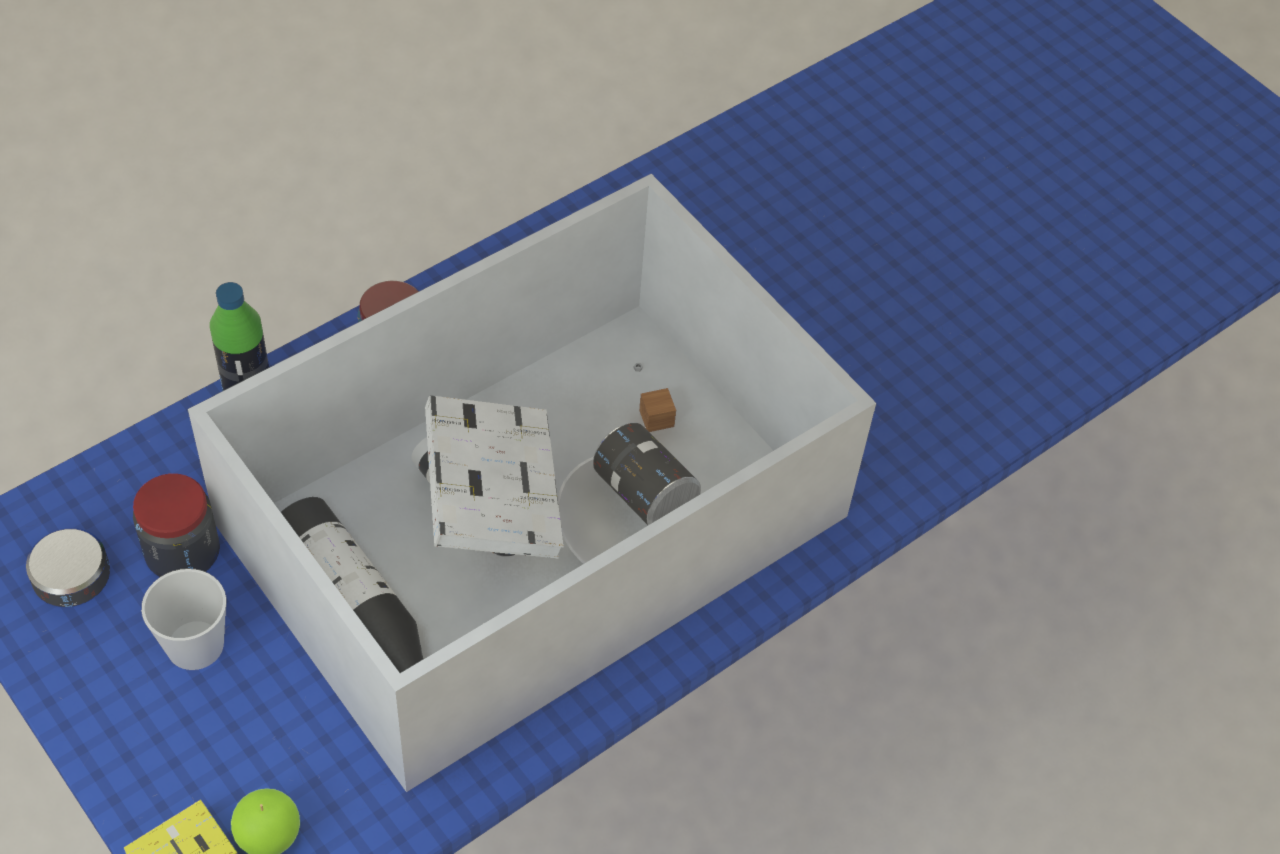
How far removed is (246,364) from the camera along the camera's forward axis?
85.60 inches

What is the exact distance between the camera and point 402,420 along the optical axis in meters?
2.211

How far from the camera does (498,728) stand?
6.567 ft

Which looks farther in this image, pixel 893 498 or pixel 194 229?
pixel 194 229

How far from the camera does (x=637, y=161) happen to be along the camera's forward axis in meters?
2.512

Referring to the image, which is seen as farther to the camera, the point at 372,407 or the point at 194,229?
the point at 194,229

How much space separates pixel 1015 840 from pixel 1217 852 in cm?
28.2

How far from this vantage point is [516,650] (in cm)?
189.4

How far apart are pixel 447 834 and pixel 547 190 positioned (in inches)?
62.54

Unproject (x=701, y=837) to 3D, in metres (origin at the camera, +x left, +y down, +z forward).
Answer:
(-0.084, 0.564, 2.610)

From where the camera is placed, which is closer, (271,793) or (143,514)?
(271,793)

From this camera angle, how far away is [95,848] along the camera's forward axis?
255.5 centimetres

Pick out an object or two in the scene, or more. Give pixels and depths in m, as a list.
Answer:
- can [644,472]: 2.071 m
- book [492,478]: 1.978 m

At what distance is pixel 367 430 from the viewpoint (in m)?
2.180

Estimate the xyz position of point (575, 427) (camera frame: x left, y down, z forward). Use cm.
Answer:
(7.6, 0.1, 224.9)

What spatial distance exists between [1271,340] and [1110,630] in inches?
26.38

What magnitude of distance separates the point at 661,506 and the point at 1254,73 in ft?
6.644

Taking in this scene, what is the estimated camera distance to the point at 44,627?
6.756 feet
